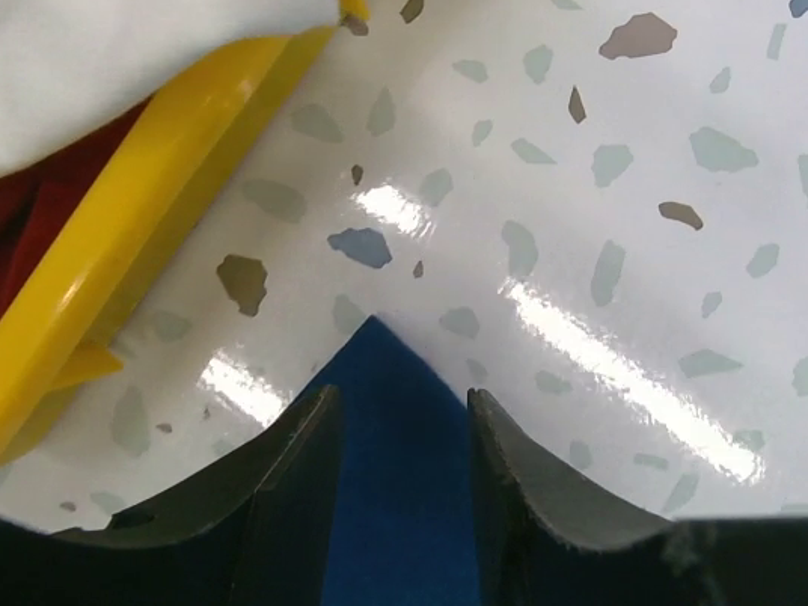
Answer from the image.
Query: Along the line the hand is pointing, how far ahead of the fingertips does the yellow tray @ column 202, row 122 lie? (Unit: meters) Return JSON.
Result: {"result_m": 0.027}
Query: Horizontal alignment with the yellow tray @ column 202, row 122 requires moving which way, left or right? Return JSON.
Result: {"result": "left"}
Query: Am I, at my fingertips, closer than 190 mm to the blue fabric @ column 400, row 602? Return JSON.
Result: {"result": true}
